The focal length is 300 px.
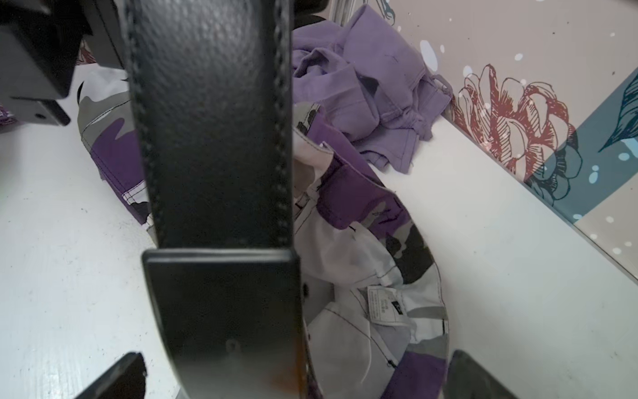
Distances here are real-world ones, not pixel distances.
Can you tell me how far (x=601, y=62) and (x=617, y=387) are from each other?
36.8 centimetres

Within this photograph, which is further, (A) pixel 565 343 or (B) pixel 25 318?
(A) pixel 565 343

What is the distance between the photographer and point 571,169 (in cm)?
49.2

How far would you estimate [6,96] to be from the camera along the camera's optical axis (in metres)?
0.080

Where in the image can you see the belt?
(211, 113)

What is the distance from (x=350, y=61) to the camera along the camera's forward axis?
0.471 meters

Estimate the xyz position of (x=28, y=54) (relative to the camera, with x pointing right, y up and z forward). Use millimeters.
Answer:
(-72, 33, 69)

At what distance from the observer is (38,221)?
31.9cm

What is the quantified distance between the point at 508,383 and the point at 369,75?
15.15 inches

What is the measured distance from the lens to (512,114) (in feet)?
1.756

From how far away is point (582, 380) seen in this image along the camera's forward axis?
1.103 ft

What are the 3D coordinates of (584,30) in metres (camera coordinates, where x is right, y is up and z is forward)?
(0.356, 0.213, 0.435)

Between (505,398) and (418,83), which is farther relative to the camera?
(418,83)

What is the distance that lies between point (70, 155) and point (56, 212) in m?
0.089

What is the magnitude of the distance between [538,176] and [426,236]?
0.262 m

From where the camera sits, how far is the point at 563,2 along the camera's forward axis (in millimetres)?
443

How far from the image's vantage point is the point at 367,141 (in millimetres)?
471

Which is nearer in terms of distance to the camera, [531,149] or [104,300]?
[104,300]
